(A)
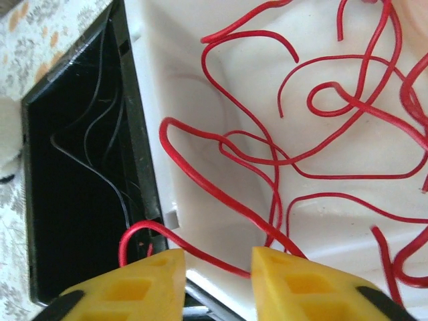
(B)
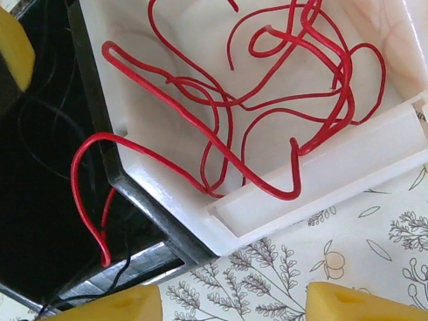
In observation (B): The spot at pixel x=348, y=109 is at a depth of 0.14 m.
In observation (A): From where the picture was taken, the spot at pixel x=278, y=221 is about 0.16 m away.
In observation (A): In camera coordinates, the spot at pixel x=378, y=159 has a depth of 0.13 m.
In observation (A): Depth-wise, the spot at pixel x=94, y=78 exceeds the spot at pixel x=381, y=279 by 0.04 m.
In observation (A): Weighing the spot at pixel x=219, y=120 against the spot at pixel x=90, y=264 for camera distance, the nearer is the spot at pixel x=219, y=120.
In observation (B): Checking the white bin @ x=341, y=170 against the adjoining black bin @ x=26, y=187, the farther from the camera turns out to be the adjoining black bin.
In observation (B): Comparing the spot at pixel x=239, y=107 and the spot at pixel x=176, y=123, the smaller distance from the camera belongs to the spot at pixel x=176, y=123.
